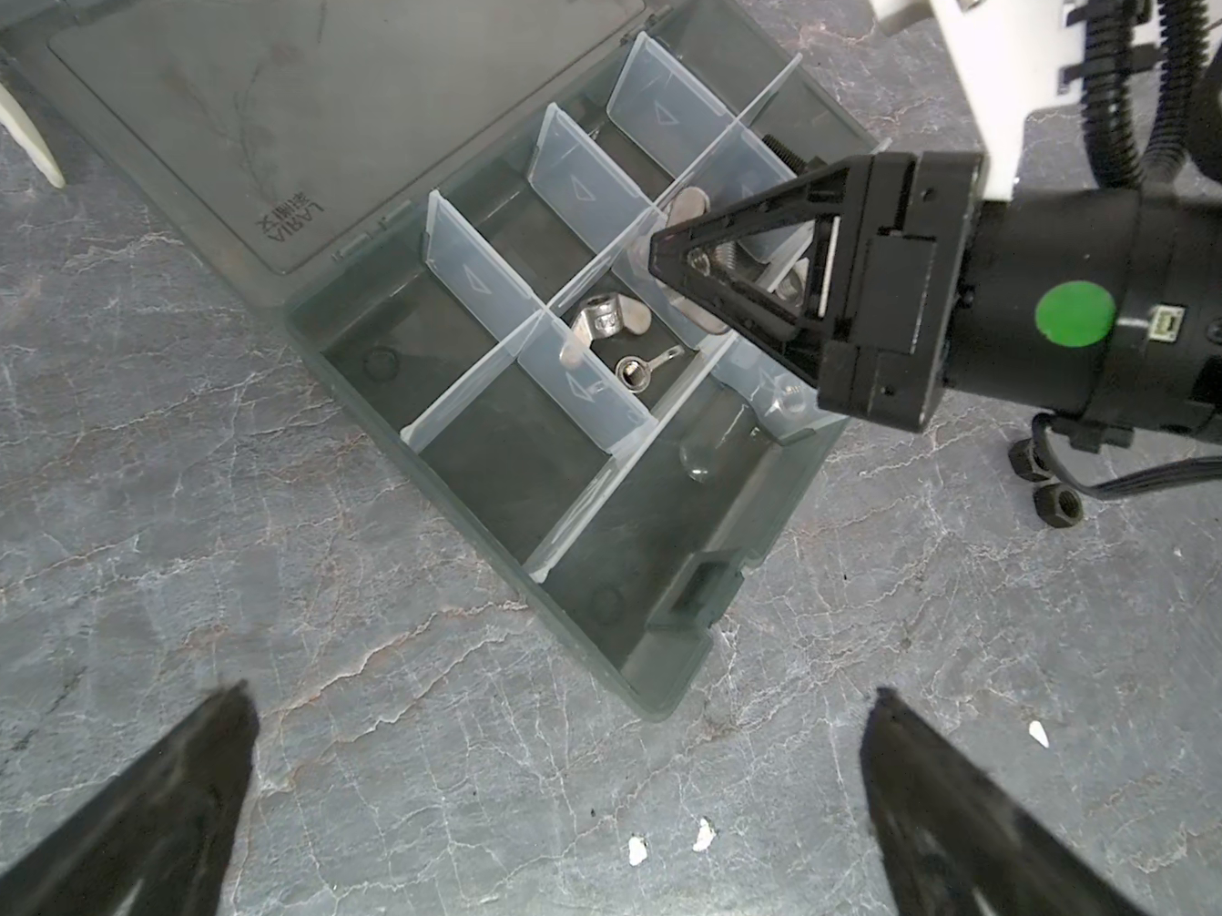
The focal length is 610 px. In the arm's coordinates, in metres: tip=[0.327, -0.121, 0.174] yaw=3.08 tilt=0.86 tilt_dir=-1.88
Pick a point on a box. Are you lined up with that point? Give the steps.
Box: pixel (405, 86)
Spot straight below the gripper: (434, 662)
Offset right in the picture ≈ -0.031 m
Offset up in the picture ≈ 0.261 m
Picture right, in the arm's axes = (cos(yaw), sin(yaw)) = (cos(3.08), sin(3.08)) = (-0.998, 0.062)
Picture up, in the arm's axes = (-sin(yaw), cos(yaw)) = (-0.062, -0.998)
Move = offset right × picture right + offset up × picture up = -0.031 × (-0.998, 0.062) + 0.261 × (-0.062, -0.998) = (0.015, -0.262) m
Target = tip + move = (0.327, -0.121) + (0.015, -0.262) = (0.342, -0.383) m
Distance to move = √(0.015² + (-0.262)²) = 0.262 m
Lined up (within 0.02 m)? 0.262 ≥ 0.02, so no
